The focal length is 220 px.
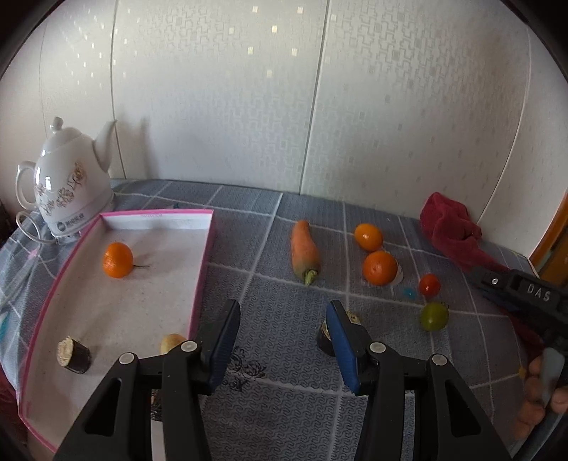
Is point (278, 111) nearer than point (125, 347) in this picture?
No

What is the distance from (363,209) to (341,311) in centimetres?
28.1

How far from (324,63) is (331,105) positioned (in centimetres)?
6.7

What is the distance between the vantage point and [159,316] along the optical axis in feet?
0.580

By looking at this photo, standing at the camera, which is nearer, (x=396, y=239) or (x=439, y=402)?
(x=439, y=402)

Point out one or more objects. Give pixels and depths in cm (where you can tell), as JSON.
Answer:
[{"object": "green tomato", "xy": [433, 316], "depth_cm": 17.6}, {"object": "red tomato", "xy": [429, 284], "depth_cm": 21.4}, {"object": "pink-rimmed tray", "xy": [201, 261]}, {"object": "carrot", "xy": [304, 253], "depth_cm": 22.3}, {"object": "small yellow fruit", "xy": [171, 342]}, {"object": "white kettle", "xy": [67, 184]}]

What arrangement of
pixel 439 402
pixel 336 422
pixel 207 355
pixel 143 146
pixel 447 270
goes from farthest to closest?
pixel 143 146 → pixel 447 270 → pixel 336 422 → pixel 207 355 → pixel 439 402

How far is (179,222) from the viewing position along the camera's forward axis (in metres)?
0.260

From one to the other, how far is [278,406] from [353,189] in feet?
1.082

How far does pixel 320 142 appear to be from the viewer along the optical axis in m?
0.304

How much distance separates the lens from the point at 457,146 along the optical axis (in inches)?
9.75

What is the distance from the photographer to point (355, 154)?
0.306m

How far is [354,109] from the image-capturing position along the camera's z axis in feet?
0.845

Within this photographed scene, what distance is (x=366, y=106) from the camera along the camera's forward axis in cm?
25.1

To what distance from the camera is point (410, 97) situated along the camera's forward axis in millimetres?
222

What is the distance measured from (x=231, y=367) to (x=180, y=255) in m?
0.141

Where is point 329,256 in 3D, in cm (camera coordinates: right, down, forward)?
(5.7, 1.1, 26.1)

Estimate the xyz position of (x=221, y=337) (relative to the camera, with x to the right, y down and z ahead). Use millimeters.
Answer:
(-25, 37, 81)
